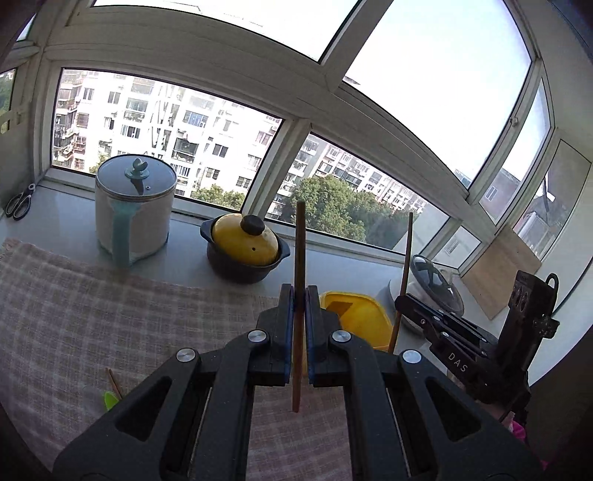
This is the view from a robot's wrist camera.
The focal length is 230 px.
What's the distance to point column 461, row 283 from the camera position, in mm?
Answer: Roughly 1306 mm.
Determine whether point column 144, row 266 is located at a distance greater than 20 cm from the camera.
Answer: Yes.
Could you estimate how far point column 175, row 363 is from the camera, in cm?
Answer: Roughly 5.9 cm.
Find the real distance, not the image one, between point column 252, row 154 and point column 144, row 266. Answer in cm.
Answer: Roughly 36.1 cm.
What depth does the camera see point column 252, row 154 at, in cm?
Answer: Roughly 53.7 cm.
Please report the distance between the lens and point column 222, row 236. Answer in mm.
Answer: Roughly 426 mm.
